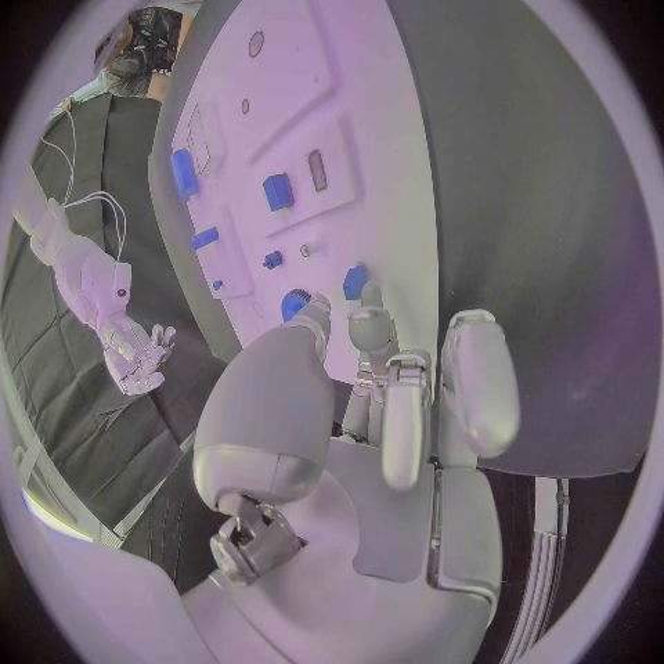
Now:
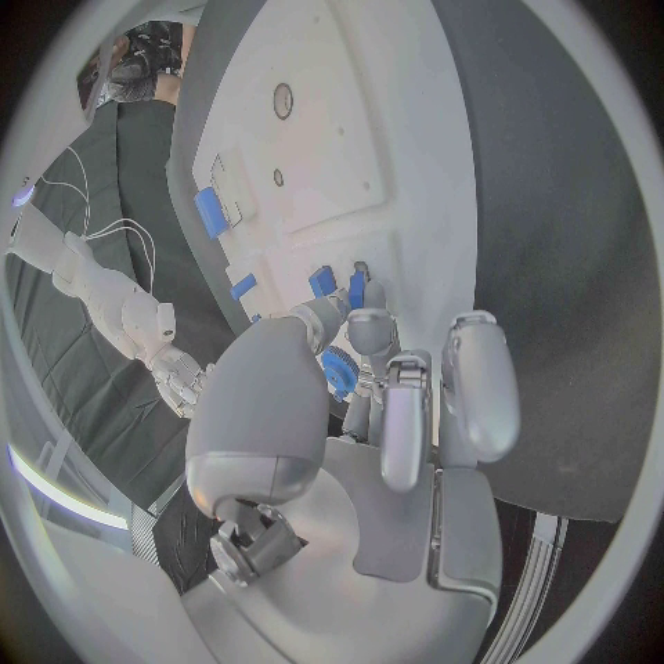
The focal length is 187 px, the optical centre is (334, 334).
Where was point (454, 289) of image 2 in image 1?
[407, 153]
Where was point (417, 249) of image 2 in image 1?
[365, 125]
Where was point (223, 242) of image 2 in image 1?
[191, 207]
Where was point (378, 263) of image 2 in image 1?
[328, 147]
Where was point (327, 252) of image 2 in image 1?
[282, 161]
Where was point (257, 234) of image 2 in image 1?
[223, 181]
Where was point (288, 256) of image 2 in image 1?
[249, 190]
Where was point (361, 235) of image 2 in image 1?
[313, 127]
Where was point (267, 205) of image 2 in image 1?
[234, 143]
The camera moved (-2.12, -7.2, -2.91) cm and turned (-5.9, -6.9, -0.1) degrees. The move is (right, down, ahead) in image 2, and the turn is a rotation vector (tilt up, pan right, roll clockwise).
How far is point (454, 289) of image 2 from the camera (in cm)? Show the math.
Match in image 1: (407, 153)
Lens distortion: too large to triangulate
Depth ≈ 10.1 cm
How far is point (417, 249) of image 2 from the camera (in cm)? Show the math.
Match in image 1: (365, 125)
Lens distortion: too large to triangulate
Depth ≈ 10.4 cm
